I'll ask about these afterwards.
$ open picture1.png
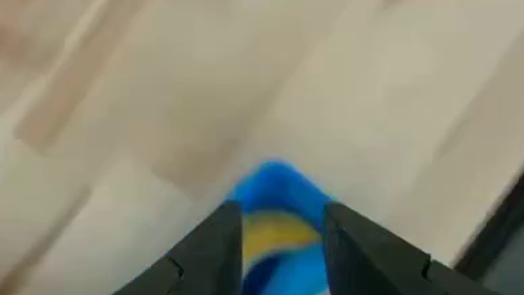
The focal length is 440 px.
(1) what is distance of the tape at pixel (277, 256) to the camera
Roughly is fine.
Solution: 20 cm.
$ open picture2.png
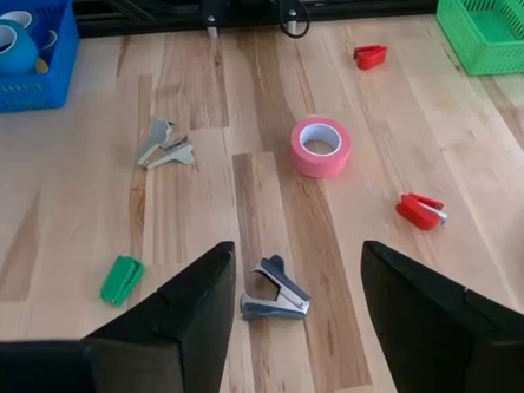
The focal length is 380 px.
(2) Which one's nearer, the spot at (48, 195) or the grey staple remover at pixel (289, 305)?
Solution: The grey staple remover at pixel (289, 305).
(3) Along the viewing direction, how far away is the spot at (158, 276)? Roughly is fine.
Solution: 34 cm.
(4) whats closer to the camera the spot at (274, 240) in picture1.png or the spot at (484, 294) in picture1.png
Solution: The spot at (484, 294) in picture1.png.
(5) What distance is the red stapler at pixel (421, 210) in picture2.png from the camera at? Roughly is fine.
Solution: 35 cm.
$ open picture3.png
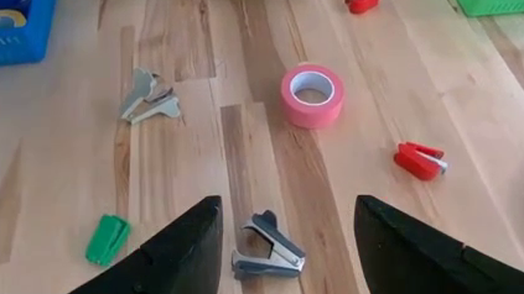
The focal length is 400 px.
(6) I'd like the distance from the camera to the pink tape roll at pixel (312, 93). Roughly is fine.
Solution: 41 cm.
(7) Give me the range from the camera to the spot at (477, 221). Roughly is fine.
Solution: 34 cm.
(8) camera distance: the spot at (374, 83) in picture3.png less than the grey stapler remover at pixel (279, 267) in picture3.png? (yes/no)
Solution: No.
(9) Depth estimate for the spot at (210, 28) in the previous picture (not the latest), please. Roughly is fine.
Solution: 50 cm.
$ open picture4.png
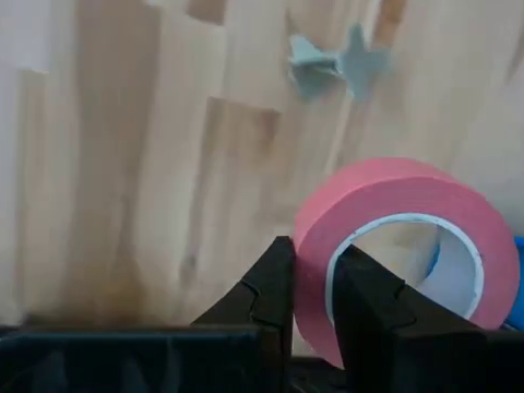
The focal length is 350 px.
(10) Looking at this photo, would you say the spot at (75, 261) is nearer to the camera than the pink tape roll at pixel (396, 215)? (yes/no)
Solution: No.
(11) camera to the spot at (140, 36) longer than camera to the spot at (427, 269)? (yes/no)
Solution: No.
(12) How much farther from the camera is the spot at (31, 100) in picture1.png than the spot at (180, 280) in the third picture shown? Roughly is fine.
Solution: 13 cm.
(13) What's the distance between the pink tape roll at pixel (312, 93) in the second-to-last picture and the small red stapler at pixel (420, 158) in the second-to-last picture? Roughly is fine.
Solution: 12 cm.
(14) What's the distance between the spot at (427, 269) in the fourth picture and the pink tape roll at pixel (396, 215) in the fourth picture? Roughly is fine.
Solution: 22 cm.
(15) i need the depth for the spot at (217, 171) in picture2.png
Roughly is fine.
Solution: 39 cm.
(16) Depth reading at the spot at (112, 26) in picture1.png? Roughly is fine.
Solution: 20 cm.
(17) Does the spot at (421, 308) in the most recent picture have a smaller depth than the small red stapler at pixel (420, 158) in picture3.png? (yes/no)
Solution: Yes.
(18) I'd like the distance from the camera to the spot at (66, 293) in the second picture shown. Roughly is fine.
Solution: 33 cm.
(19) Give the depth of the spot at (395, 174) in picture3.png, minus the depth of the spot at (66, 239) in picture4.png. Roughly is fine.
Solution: 14 cm.
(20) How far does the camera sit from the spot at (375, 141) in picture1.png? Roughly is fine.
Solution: 24 cm.
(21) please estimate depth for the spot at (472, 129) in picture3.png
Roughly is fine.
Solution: 39 cm.
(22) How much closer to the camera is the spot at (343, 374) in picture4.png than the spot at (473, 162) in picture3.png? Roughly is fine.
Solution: 8 cm.
